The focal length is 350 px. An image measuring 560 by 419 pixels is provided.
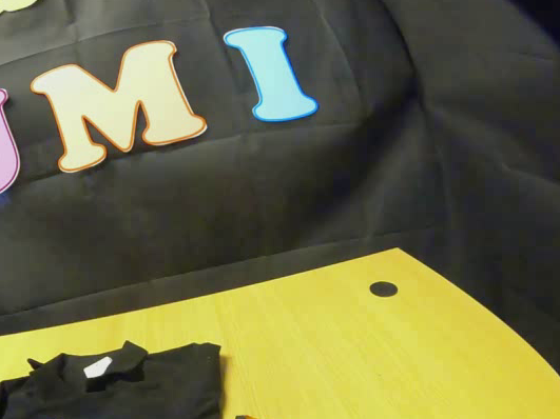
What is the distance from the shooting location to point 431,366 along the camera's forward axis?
408mm

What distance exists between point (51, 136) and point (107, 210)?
0.250 metres

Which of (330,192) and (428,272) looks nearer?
(428,272)

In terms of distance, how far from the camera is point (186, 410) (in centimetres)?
32.2

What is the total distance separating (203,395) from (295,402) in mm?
117

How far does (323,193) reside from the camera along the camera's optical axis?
92.8 centimetres

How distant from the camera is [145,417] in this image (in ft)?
1.010

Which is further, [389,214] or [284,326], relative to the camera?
[389,214]

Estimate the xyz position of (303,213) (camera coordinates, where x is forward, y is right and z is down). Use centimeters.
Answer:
(92.2, 6.1, 0.8)

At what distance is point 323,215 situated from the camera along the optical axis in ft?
3.099

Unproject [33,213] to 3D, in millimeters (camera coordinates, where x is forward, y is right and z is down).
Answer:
(686, -575, -22)

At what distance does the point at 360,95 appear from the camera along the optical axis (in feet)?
2.951

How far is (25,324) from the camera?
0.698 m

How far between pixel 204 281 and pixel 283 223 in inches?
10.53

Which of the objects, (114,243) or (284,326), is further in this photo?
(114,243)

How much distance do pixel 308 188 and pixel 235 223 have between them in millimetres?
217

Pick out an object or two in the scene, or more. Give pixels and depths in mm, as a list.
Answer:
- yellow table [402,386]: 376 mm
- garment [127,397]: 347 mm

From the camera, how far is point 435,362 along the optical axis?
0.416 m
